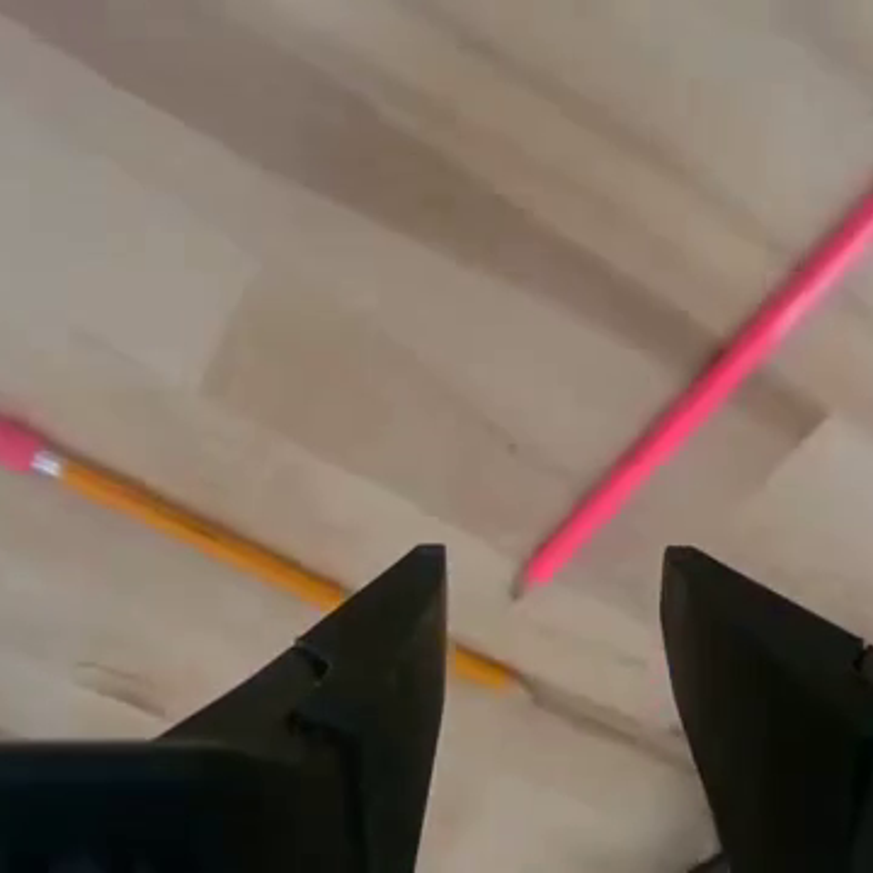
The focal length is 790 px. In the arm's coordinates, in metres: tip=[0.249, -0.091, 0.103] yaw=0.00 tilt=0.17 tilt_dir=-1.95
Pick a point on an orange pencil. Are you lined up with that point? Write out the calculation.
Orange pencil: pixel (204, 539)
Where the gripper would land: (557, 305)
Offset right in the image ≈ -0.104 m
Offset up in the image ≈ -0.075 m
Image right, in the arm's axes = (cos(yaw), sin(yaw)) = (cos(0.00), sin(0.00)) = (1.000, 0.000)
Image up, in the arm's axes = (-sin(yaw), cos(yaw)) = (0.000, 1.000)
Move = offset right * image right + offset up * image up = -0.104 * (1.000, 0.000) + (-0.075) * (0.000, 1.000) = (-0.104, -0.075) m
Target = tip + move = (0.249, -0.091) + (-0.104, -0.075) = (0.145, -0.166) m
Distance to move = sqrt((-0.104)^2 + (-0.075)^2) = 0.128 m
Lined up (within 0.02 m)? 0.128 >= 0.02, so no
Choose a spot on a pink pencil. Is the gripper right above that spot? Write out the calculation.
Pink pencil: pixel (745, 343)
Where the gripper would land: (557, 305)
Offset right in the image ≈ 0.050 m
Offset up in the image ≈ -0.010 m
Image right, in the arm's axes = (cos(yaw), sin(yaw)) = (cos(0.00), sin(0.00)) = (1.000, 0.000)
Image up, in the arm's axes = (-sin(yaw), cos(yaw)) = (0.000, 1.000)
Move = offset right * image right + offset up * image up = 0.050 * (1.000, 0.000) + (-0.010) * (0.000, 1.000) = (0.050, -0.010) m
Target = tip + move = (0.249, -0.091) + (0.050, -0.010) = (0.299, -0.101) m
Distance to move = sqrt(0.050^2 + (-0.010)^2) = 0.051 m
Lined up (within 0.02 m)? 0.051 >= 0.02, so no
